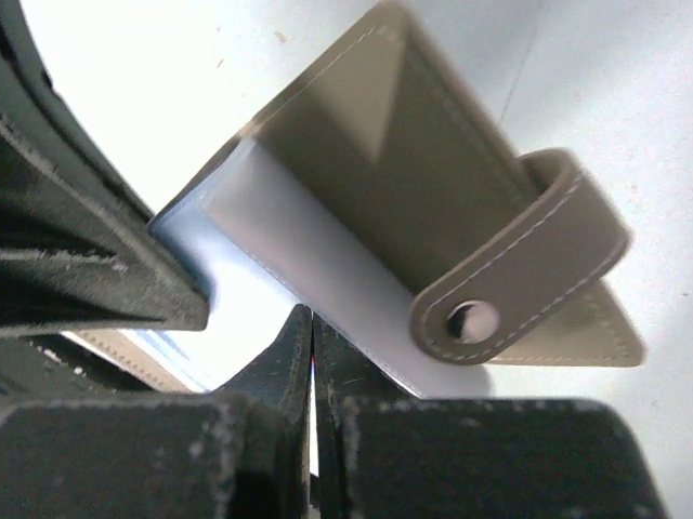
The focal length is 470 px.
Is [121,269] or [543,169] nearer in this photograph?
[543,169]

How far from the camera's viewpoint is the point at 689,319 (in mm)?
229

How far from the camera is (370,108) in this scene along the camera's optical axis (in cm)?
9.6

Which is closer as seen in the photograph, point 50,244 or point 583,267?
point 583,267

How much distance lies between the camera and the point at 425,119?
0.313 feet

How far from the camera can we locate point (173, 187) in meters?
0.28

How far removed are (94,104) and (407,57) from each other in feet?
0.84

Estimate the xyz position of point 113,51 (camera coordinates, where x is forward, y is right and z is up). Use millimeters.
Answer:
(264, -137, 123)

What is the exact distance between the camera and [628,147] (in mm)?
217

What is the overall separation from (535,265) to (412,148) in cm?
3.4

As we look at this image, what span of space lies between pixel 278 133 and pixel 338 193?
0.062ft

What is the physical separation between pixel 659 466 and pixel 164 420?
295 millimetres

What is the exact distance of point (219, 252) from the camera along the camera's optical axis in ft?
0.43

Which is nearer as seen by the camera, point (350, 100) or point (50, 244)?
point (350, 100)

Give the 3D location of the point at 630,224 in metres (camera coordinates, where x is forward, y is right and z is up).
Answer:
(0.225, 0.132, 0.016)

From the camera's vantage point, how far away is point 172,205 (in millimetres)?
129

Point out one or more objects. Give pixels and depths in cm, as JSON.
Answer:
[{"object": "snap strap", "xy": [524, 270], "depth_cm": 8.9}]

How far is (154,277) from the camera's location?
13.2 centimetres
